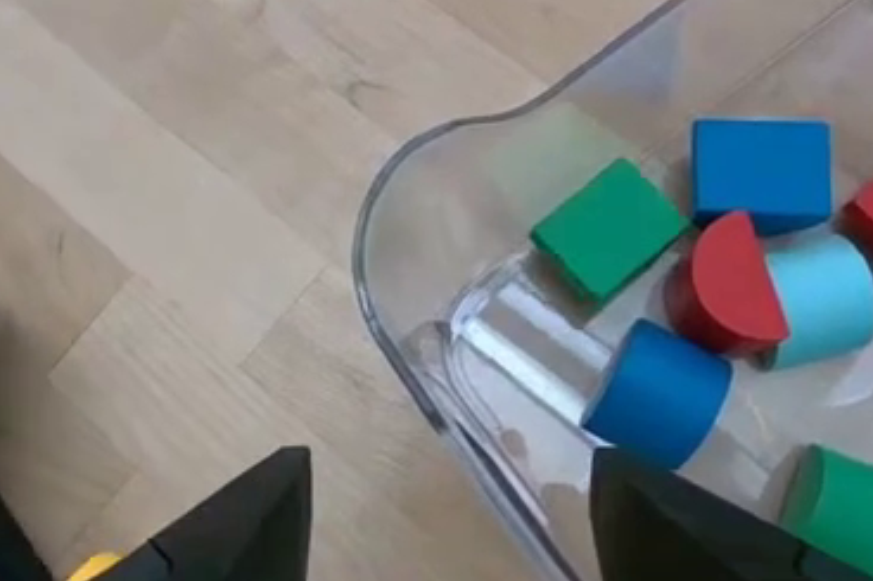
<question>To shift the view from the blue cube at (762, 160) toward the green cube at (608, 231), should the camera pan left or right?</question>
<answer>left</answer>
<question>Which side of the gripper, from the camera's view, would a correct description put the blue cube at (762, 160) on, right or left?</question>
<answer>right</answer>
<question>From the camera's view, which way should the gripper move to reach the green cube at (608, 231): right or left?</question>
<answer>right</answer>
